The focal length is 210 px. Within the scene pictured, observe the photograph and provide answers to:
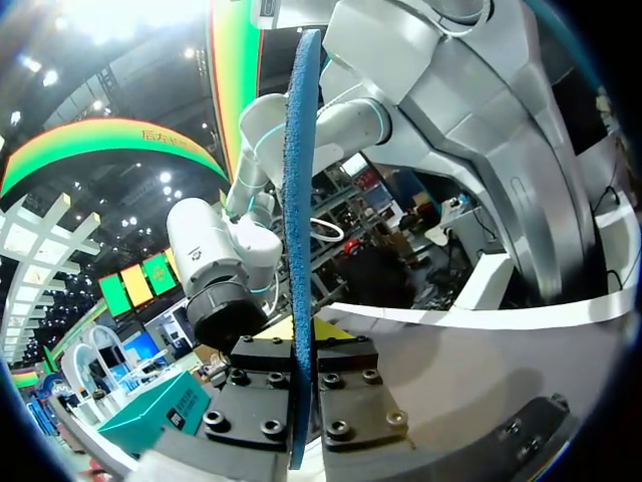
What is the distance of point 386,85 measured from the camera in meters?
0.281

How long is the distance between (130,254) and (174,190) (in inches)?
112.92

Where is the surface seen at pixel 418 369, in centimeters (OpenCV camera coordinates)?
(16.1, 19.6, 24.6)

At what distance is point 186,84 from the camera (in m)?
3.268

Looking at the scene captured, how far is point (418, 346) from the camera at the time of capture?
0.298 meters

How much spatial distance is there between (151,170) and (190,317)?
5.958 metres

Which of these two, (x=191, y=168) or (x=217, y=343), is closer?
(x=217, y=343)

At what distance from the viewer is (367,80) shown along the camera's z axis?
31.3 cm

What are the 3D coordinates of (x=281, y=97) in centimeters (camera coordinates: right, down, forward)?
(-5.8, -26.5, 33.4)

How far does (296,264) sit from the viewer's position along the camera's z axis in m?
0.077

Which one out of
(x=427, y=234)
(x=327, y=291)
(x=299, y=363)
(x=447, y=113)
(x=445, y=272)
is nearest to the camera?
(x=299, y=363)

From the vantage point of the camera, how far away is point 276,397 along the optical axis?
5.9 centimetres

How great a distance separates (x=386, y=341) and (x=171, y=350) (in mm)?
7160

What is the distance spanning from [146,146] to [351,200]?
4.325 m

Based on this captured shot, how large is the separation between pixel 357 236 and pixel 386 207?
11.267 ft

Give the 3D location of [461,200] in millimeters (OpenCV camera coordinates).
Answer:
(855, -220, 979)

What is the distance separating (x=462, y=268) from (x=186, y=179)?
661.1cm

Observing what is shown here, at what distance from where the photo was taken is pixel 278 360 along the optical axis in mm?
76

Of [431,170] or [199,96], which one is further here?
[199,96]

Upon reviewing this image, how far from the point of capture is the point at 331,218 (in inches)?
104.39

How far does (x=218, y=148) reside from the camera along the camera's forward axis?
17.743 ft

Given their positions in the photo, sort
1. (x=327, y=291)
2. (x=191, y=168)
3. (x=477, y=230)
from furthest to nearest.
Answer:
(x=191, y=168) → (x=327, y=291) → (x=477, y=230)

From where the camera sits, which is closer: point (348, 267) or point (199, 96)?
point (348, 267)
